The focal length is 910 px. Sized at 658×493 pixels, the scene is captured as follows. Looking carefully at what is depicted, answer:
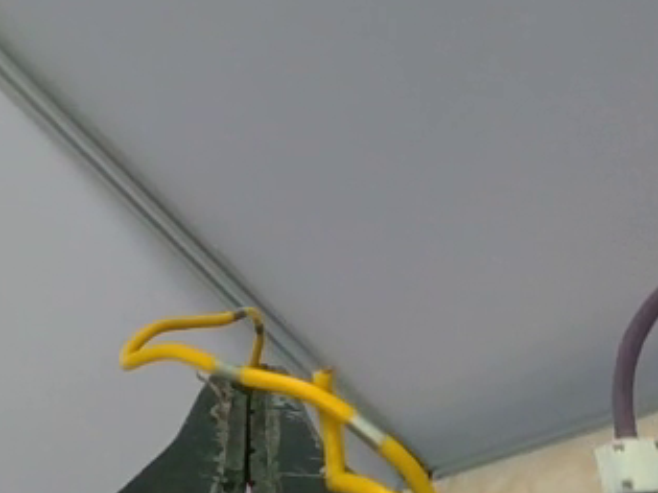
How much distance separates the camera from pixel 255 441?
0.11 meters

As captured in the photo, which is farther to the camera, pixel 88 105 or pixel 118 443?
pixel 88 105

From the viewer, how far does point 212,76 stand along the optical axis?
98.8 cm

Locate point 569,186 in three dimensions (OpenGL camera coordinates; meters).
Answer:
(0.241, 0.060, -0.944)

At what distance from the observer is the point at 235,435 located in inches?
4.52

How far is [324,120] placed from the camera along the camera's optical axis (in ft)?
3.22

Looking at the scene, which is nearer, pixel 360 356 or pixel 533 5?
pixel 533 5

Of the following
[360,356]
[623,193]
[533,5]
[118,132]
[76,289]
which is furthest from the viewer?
[360,356]

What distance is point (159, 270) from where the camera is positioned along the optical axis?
1115mm

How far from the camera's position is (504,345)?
1.10 m

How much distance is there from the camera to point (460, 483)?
1.14 m

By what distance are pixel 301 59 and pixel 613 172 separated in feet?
1.09

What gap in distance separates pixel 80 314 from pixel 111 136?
0.23 meters

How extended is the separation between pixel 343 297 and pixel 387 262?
3.44 inches

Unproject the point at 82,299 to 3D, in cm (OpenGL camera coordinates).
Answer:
(-28.3, -6.1, -100.9)

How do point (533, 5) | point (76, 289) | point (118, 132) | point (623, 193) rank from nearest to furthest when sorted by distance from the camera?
point (533, 5)
point (623, 193)
point (76, 289)
point (118, 132)

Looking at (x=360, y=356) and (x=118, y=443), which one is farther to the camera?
(x=360, y=356)

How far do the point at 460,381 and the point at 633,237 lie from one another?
30.8cm

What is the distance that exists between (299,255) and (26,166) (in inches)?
13.51

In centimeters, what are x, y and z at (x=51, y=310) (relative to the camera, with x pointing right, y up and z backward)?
(-30.7, -7.0, -97.0)

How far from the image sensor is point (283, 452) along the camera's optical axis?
10.9 centimetres

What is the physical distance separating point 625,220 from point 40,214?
2.088 feet

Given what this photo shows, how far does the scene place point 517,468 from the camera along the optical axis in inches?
42.63
